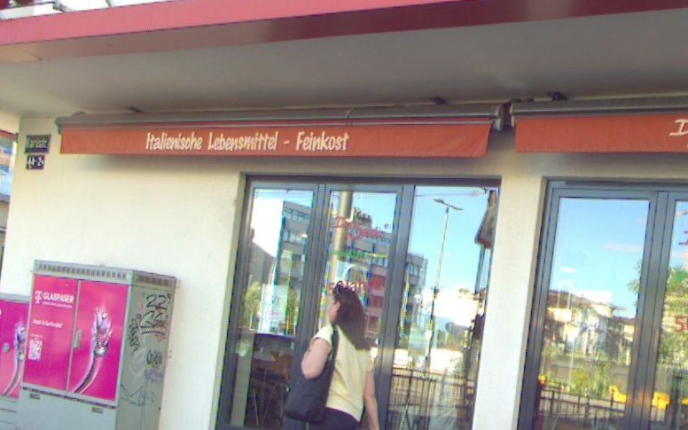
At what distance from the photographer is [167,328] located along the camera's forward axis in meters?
8.40

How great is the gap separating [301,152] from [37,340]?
3.39 metres

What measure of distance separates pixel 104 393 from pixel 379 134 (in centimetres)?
343

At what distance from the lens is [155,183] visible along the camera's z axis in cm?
892

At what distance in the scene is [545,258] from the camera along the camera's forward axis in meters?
6.34

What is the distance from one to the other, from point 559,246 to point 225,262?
317cm

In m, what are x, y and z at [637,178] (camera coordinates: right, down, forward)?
(2.04, -0.25, 5.98)

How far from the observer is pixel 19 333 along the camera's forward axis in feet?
30.0

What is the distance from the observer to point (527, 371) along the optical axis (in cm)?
627

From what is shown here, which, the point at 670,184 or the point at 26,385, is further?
the point at 26,385

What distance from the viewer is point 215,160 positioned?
845 centimetres

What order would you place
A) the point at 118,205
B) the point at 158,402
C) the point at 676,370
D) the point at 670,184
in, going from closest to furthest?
the point at 670,184 < the point at 676,370 < the point at 158,402 < the point at 118,205

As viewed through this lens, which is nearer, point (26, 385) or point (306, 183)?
point (306, 183)

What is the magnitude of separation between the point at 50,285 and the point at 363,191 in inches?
130

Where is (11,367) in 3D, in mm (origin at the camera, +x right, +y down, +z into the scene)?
(-3316, 1498, 9191)

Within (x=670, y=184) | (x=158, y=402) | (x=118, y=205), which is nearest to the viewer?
(x=670, y=184)

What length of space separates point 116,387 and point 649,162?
16.3ft

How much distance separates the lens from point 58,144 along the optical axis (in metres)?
9.88

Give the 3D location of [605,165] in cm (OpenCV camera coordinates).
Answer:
(185, -35, 612)

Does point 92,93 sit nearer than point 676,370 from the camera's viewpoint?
No

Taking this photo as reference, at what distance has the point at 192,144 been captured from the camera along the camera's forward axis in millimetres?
8118

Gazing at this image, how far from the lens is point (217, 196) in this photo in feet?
27.6

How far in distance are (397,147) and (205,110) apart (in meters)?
2.52
